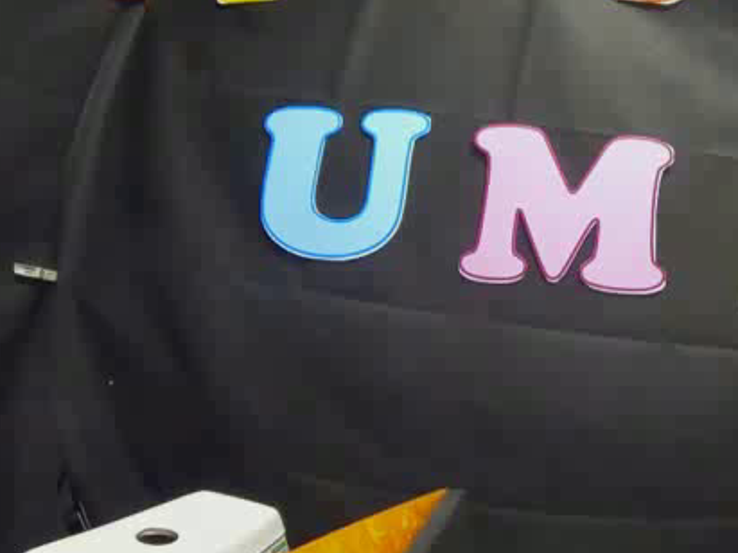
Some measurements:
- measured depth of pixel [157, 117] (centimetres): 122.3
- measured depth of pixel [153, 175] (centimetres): 121.0
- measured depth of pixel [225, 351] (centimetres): 114.3
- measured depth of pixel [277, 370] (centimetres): 110.7
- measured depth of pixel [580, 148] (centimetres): 95.6
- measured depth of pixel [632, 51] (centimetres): 93.9
